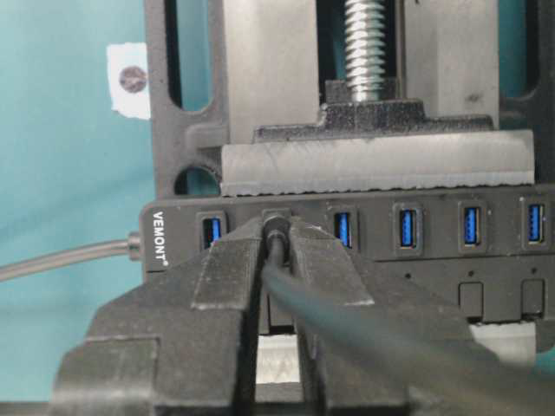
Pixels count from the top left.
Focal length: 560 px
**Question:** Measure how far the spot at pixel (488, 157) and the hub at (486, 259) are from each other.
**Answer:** 33mm

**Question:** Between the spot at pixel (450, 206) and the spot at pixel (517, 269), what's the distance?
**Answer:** 31mm

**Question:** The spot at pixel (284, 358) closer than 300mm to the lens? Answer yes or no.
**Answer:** yes

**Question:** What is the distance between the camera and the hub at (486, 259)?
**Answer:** 184mm

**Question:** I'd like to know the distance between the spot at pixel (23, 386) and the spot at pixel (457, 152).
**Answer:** 203mm

